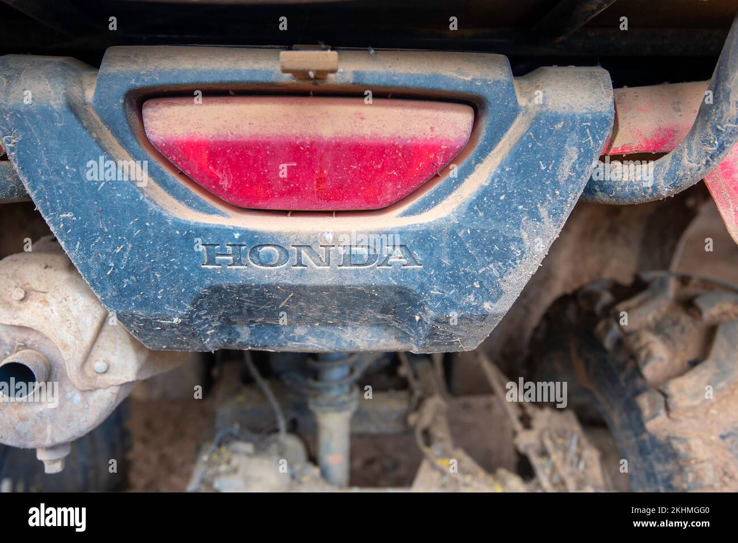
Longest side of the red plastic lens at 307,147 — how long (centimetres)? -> approx. 17.0 cm
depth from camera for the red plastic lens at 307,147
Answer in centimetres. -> approx. 38.7 cm
